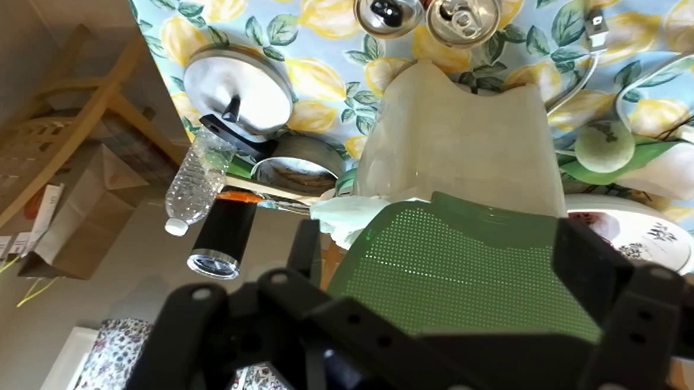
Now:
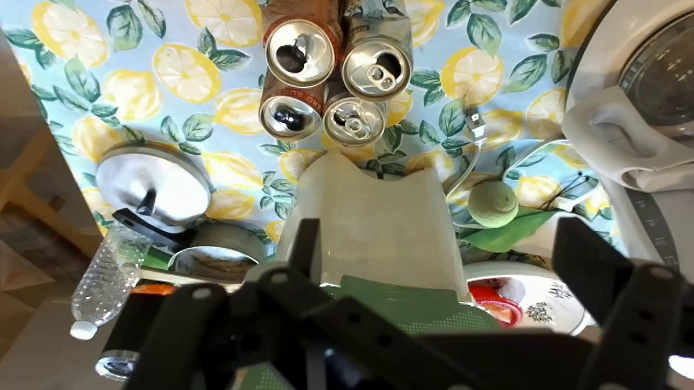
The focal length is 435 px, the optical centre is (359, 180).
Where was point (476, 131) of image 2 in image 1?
[594, 39]
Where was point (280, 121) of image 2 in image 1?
[377, 14]
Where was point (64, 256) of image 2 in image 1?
[157, 162]
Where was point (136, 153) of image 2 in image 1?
[221, 56]
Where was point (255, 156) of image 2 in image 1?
[340, 64]
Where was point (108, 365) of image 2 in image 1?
[197, 262]
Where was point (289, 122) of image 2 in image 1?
[387, 16]
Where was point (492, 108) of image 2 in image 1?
[623, 11]
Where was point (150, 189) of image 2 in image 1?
[235, 95]
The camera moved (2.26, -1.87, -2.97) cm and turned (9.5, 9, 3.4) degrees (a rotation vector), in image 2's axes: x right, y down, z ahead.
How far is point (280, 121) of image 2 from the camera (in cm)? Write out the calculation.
Same point in image 1: (377, 14)
Lens distortion: small
With the camera's turn undone = (377, 14) rotated by (-9.5, -9, -3.4) degrees = (302, 93)
Disparity in y = 93 - 121 = -28 px
Pixels from centre = 93 - 180 = -87 px
Depth = (focal length · move down - pixels from centre · move ahead) / disparity = (435 · (-1.87) - (-87) · (-2.97)) / (-28) = (-813.45 - 258.39) / (-28) = -1071.84 / (-28) = 38.3 cm
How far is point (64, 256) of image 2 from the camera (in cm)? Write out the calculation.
Same point in image 1: (157, 162)
Lens distortion: small
With the camera's turn undone = (157, 162) rotated by (-9.5, -9, -3.4) degrees = (65, 252)
Disparity in y = 252 - 256 = -4 px, too small to triangulate
Depth ≈ 136.1 cm
